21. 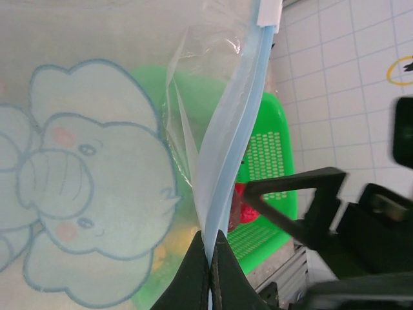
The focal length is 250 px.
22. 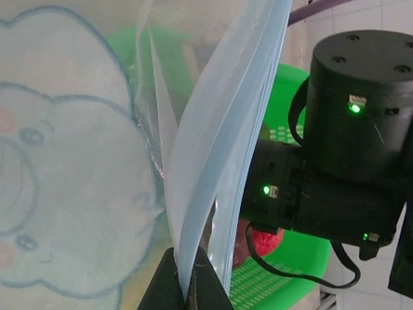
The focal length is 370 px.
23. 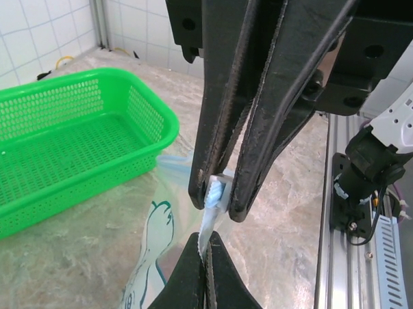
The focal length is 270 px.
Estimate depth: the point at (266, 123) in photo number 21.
0.484m

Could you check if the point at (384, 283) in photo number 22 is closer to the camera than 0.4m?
no

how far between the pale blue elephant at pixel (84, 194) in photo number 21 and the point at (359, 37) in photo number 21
0.734m

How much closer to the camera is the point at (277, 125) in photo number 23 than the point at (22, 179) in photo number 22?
0.172m

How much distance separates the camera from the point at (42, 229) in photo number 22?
0.252m

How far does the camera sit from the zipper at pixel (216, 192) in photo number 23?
0.081m

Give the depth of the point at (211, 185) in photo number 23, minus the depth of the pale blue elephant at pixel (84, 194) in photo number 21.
-0.182m

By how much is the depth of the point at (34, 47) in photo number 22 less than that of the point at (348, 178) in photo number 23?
0.220m

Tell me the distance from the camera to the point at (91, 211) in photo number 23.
0.435m

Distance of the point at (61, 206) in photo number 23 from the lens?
0.410m

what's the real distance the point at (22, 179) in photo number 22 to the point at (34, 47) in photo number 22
0.104m

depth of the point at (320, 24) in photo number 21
0.704m

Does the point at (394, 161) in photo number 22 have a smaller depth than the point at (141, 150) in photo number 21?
yes

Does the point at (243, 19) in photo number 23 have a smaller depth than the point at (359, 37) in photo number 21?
yes

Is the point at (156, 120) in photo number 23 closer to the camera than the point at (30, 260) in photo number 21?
no

